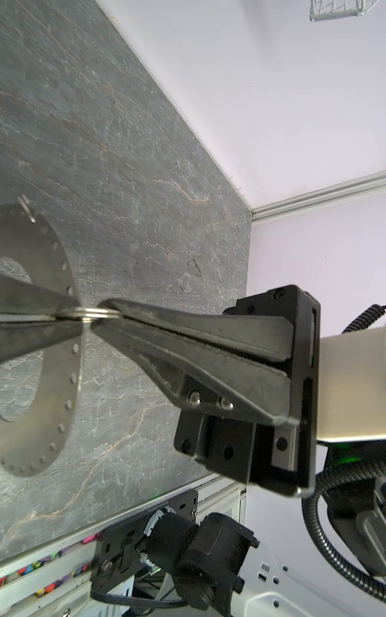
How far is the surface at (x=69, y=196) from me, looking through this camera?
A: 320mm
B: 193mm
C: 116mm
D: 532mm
A: 320mm
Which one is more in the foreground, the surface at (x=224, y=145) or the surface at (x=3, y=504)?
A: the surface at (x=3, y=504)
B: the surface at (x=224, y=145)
A: the surface at (x=3, y=504)
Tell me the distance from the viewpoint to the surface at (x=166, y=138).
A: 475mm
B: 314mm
A: 475mm
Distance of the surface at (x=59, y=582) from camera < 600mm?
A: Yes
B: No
A: Yes
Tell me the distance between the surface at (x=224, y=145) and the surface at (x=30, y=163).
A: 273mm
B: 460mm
B: 460mm
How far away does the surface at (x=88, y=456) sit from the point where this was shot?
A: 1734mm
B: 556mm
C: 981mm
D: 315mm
D: 315mm
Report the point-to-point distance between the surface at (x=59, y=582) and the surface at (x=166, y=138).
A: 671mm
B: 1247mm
A: 671mm
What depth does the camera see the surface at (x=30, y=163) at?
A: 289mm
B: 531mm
A: 289mm
